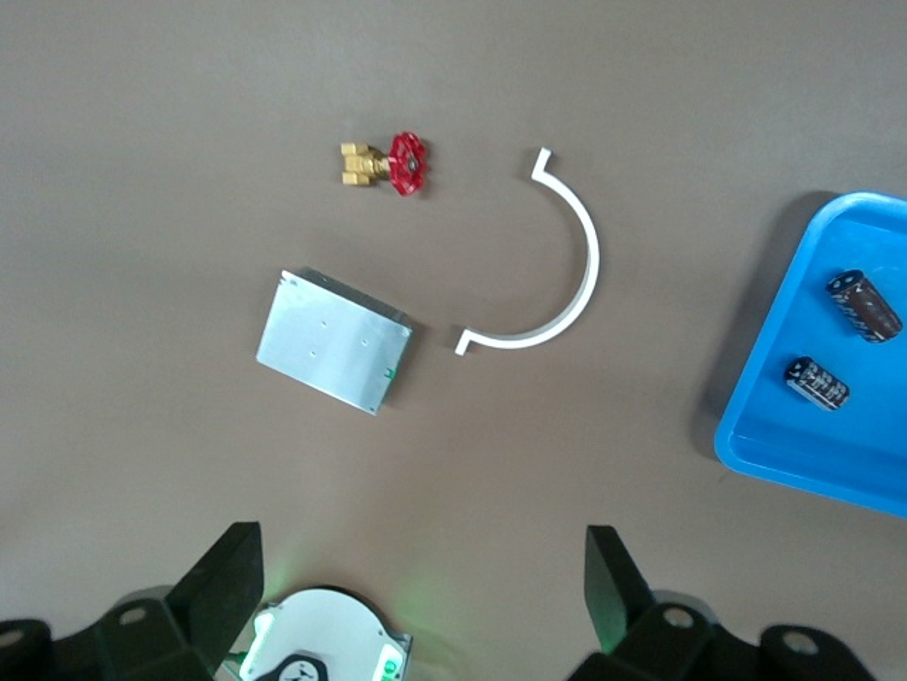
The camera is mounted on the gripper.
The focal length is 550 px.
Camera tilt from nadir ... 19 deg
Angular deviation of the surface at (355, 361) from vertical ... 89 deg
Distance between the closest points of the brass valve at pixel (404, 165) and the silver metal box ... 8.7 cm
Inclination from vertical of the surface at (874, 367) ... 89 deg
